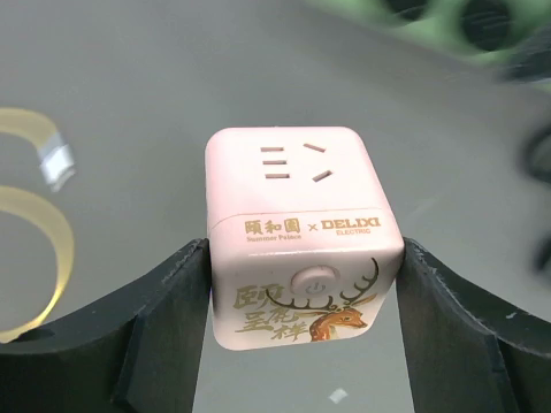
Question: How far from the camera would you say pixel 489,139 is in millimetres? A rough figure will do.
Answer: 319

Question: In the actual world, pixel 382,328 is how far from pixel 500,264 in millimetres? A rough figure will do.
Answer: 99

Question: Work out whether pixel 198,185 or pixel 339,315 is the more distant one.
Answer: pixel 198,185

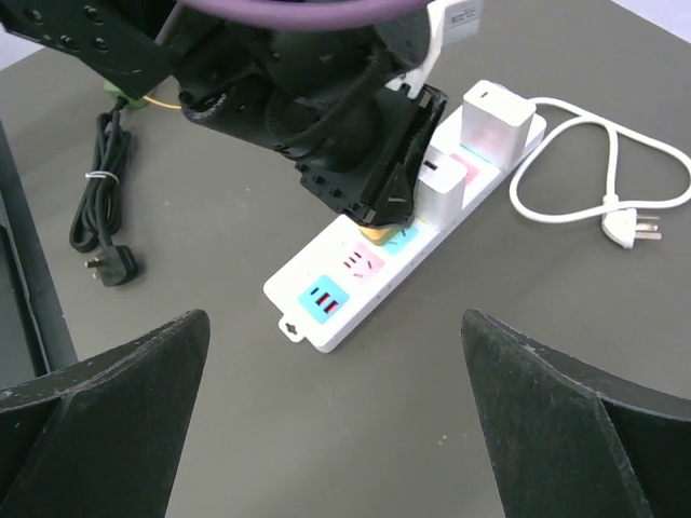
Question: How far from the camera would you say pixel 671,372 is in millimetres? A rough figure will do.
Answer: 317

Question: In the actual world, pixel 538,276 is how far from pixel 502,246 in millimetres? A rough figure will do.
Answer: 40

